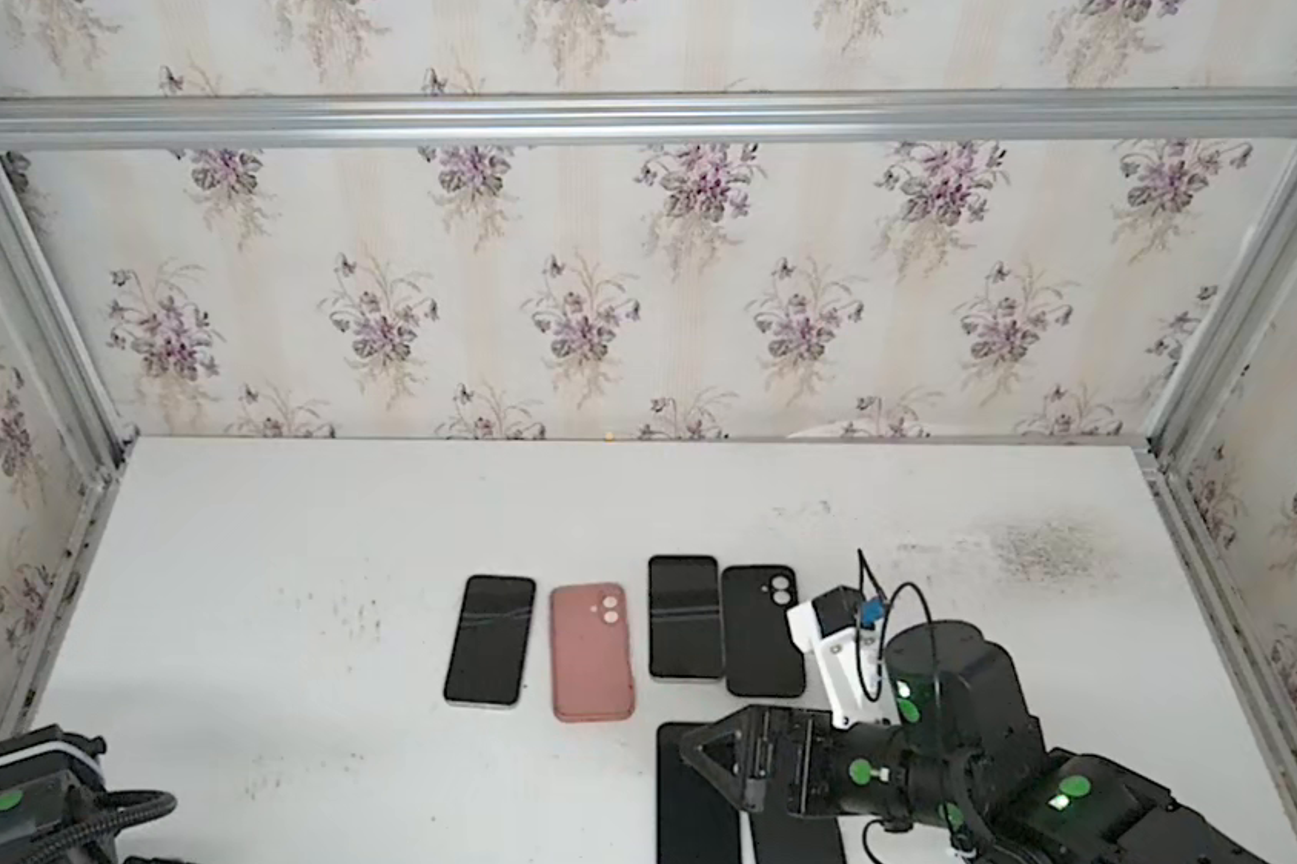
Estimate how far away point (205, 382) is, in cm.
121.9
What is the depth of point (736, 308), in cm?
118.4
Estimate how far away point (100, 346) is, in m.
1.19
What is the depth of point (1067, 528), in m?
1.18
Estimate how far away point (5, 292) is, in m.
1.06
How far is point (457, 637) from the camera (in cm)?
106.3
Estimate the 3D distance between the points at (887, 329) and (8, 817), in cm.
95.0
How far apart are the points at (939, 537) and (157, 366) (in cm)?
85.1
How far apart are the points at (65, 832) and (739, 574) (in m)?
0.74
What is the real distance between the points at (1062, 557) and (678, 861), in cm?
53.0
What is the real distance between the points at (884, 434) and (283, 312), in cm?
67.5
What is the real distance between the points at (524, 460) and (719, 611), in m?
0.31
